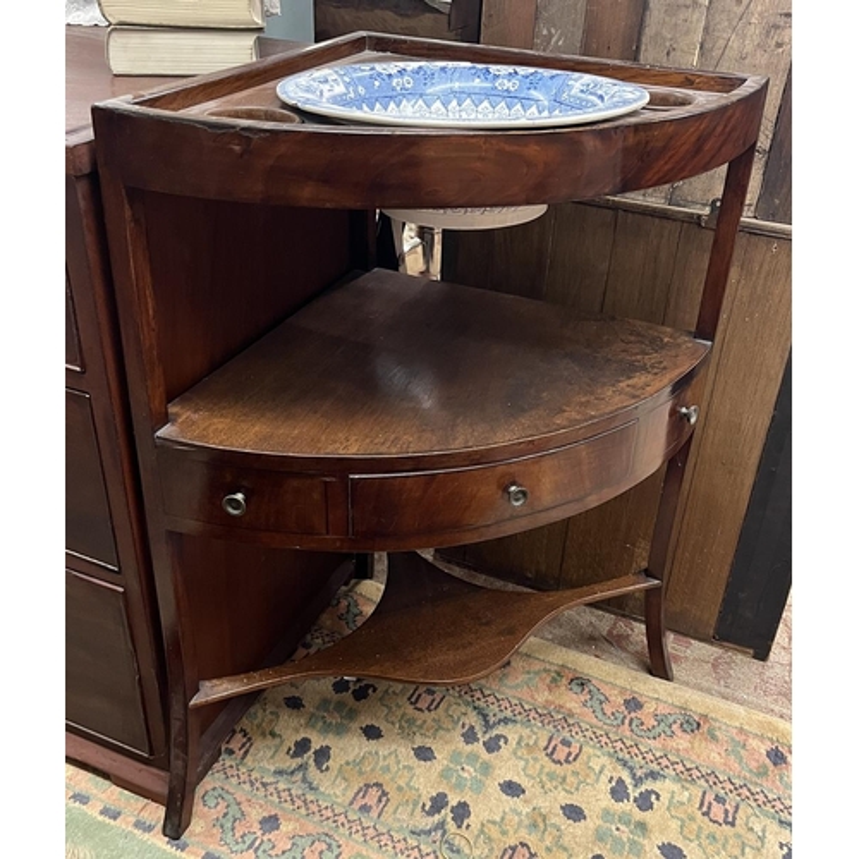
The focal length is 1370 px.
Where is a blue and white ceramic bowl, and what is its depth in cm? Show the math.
Position in the image: (459, 95)
Edge pixels: (277, 91), (645, 98)
Size in the image = √((645 − 277)² + (98 − 91)²) = 368 px
Actual size ≈ 36.0 cm
Depth = focal length × actual size ÷ size in the image = 1370 × 36.0 ÷ 368 = 134.0 cm
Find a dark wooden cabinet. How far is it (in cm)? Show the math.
Position in the image: (389, 363)
Edge pixels: (169, 830), (636, 67)
Size in the image = √((636 − 169)² + (830 − 67)²) = 895 px
Actual size ≈ 84.8 cm
Depth = focal length × actual size ÷ size in the image = 1370 × 84.8 ÷ 895 = 129.8 cm
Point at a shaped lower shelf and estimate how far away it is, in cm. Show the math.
Position in the image: (428, 633)
Edge pixels: (191, 701), (658, 581)
Size in the image = √((658 − 191)² + (701 − 581)²) = 482 px
Actual size ≈ 55.5 cm
Depth = focal length × actual size ÷ size in the image = 1370 × 55.5 ÷ 482 = 157.7 cm
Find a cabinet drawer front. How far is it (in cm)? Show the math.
Position in the image: (488, 488)
Edge pixels: (354, 519), (629, 461)
Size in the image = √((629 − 354)² + (519 − 461)²) = 281 px
Actual size ≈ 26.0 cm
Depth = focal length × actual size ÷ size in the image = 1370 × 26.0 ÷ 281 = 126.8 cm
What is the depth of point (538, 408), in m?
1.31
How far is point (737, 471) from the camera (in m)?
1.68
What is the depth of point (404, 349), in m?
1.42
